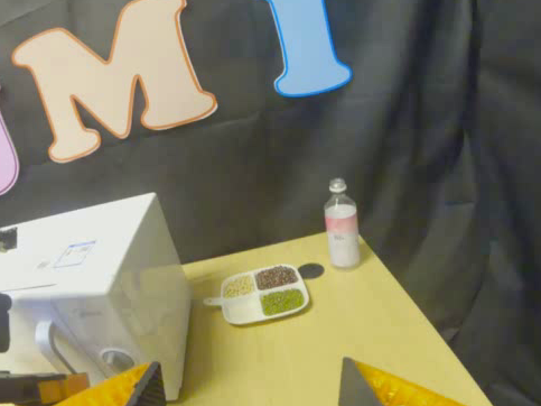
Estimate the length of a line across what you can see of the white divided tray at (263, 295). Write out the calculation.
True size ≈ 16.9 cm
Opposite edges: (217, 305), (306, 285)
Size in the image = √((306 - 217)² + (305 - 285)²) = 91 px
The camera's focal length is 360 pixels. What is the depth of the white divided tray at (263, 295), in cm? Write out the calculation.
Depth = focal length × true size / size in the image = 360 × 16.9 / 91 = 66.9 cm
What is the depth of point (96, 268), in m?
0.390
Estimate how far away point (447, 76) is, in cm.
64.8
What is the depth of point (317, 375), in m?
0.463
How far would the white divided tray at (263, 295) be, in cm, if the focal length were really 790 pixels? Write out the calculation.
Depth = focal length × true size / size in the image = 790 × 16.9 / 91 = 146.7 cm
